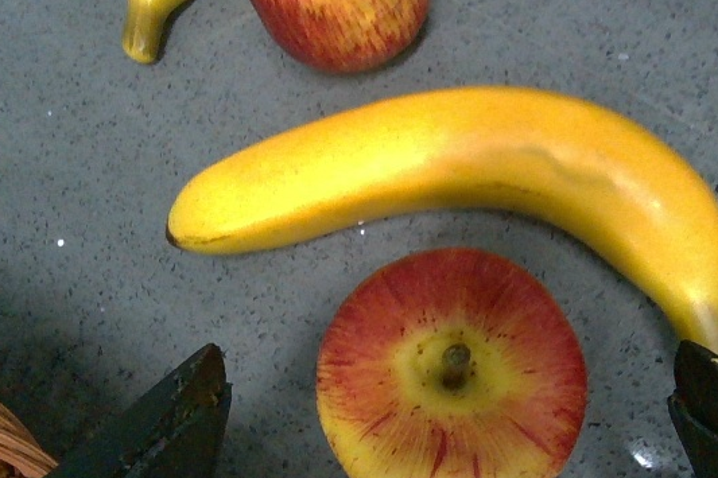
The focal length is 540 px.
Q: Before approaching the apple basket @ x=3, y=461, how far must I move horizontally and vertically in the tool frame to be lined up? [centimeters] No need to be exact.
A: 10cm to the left, 4cm down
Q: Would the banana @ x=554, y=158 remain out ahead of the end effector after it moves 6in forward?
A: no
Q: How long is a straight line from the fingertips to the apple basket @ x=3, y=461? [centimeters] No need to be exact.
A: approx. 11cm
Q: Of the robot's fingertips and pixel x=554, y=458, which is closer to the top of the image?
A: the robot's fingertips
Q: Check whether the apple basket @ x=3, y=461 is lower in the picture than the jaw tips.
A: yes
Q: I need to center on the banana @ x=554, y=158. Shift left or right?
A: right
